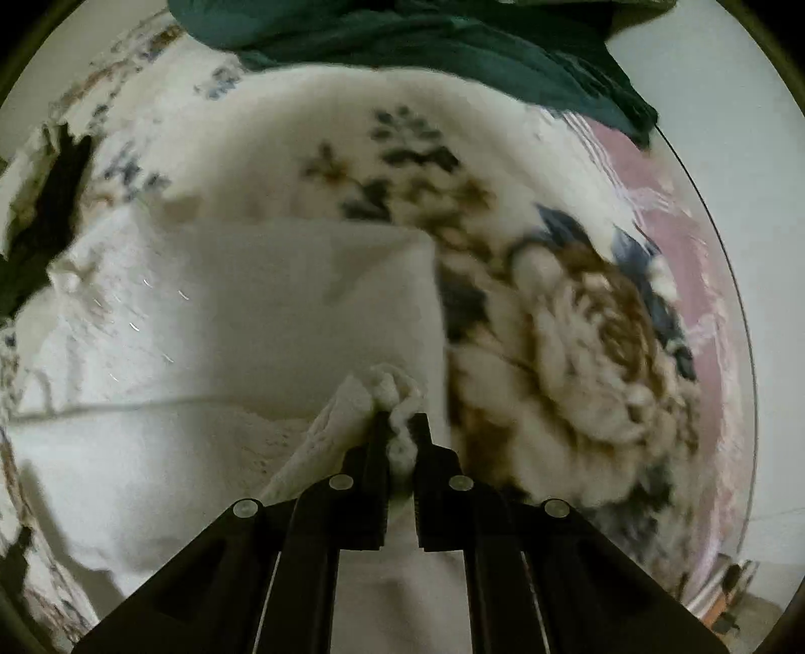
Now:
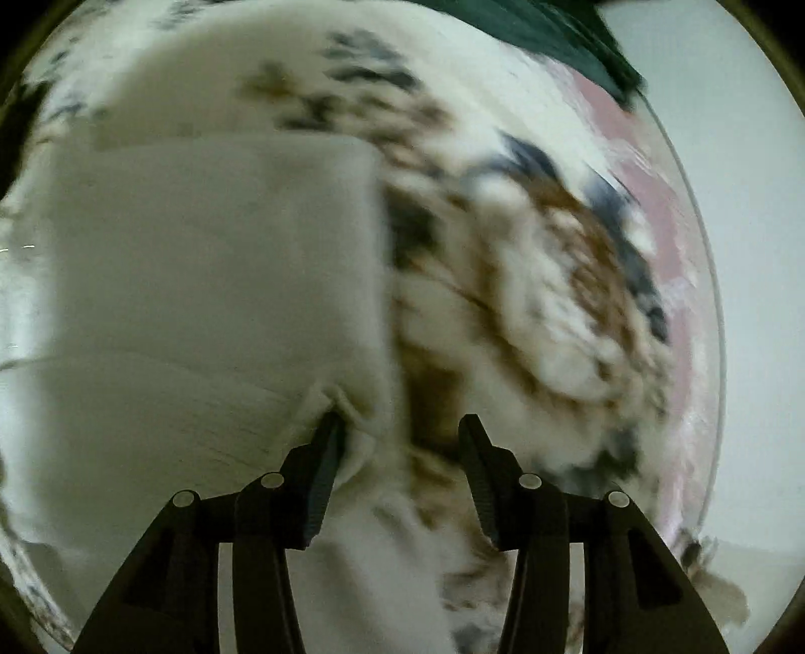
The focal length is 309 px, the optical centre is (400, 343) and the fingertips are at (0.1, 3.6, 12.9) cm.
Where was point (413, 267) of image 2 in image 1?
[467, 340]
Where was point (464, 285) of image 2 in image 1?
[512, 353]
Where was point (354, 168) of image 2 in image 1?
[412, 253]
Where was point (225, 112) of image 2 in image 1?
[286, 193]
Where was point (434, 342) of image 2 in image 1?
[487, 403]
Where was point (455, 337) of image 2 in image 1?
[505, 397]
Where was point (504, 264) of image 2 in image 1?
[544, 331]
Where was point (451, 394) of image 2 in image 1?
[503, 446]
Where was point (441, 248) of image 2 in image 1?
[491, 322]
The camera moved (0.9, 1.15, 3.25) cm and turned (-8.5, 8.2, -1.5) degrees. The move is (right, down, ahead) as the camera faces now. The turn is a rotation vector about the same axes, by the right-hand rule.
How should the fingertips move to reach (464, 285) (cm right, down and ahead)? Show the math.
In image 1: (512, 353)
Lens distortion: too large to triangulate
Estimated depth ≈ 16.9 cm
Right of the camera ≈ 3.6 cm
Down from the camera ≈ -3.3 cm
Offset = (right, down, depth) - fingertips = (3.6, -3.3, 16.9) - (0.1, 3.6, 12.9) = (3.5, -6.9, 4.0) cm
Between the fingers? no
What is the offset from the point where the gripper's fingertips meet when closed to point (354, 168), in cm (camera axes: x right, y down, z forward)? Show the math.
In image 1: (412, 253)
Lens distortion: too large to triangulate
Estimated depth ≈ 15.1 cm
Right of the camera ≈ -2.6 cm
Down from the camera ≈ -9.8 cm
Offset = (right, down, depth) - fingertips = (-2.6, -9.8, 15.1) - (0.1, 3.6, 12.9) = (-2.7, -13.4, 2.2) cm
Between the fingers? no
